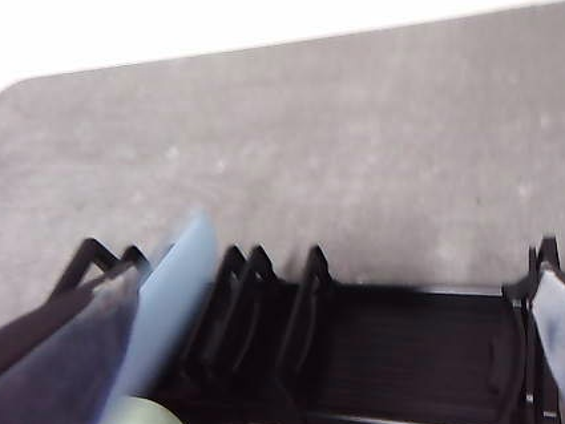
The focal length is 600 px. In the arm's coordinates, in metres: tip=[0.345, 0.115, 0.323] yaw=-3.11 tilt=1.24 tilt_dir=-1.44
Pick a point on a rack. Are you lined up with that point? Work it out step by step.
Rack: pixel (408, 356)
Going straight down, the gripper lands: below the picture
Gap right in the picture ≈ -0.027 m
Gap up in the picture ≈ 0.157 m
Picture right, in the arm's axes = (cos(yaw), sin(yaw)) = (cos(-3.11), sin(-3.11)) = (-1.000, -0.032)
Picture up, in the arm's axes = (-sin(yaw), cos(yaw)) = (0.032, -1.000)
Move = gap right * picture right + gap up * picture up = -0.027 * (-1.000, -0.032) + 0.157 * (0.032, -1.000) = (0.032, -0.156) m
New position = tip + move = (0.345, 0.115) + (0.032, -0.156) = (0.377, -0.041) m
Distance to move = sqrt(0.032^2 + (-0.156)^2) = 0.159 m
Lined up (within 0.02 m)? 0.159 >= 0.02, so no
